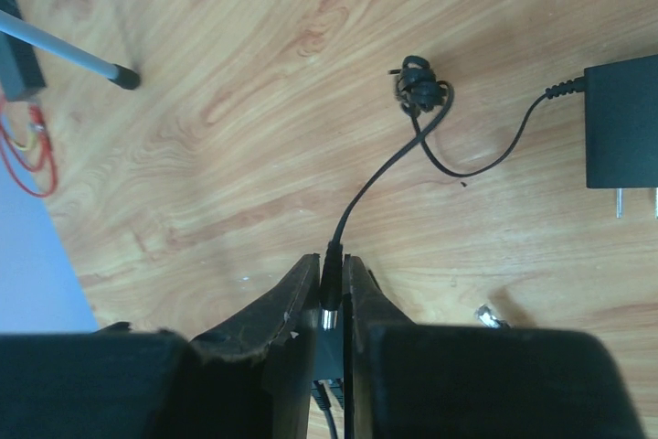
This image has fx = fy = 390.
**What direction, left or right, puts the gripper in line with the black plug near column 642, row 91?**
Right for the black plug near column 642, row 91.

**Quick check: fingertips to the black plug near column 642, row 91, along the approach axis, how far? In meters, please.**
0.043 m ahead.

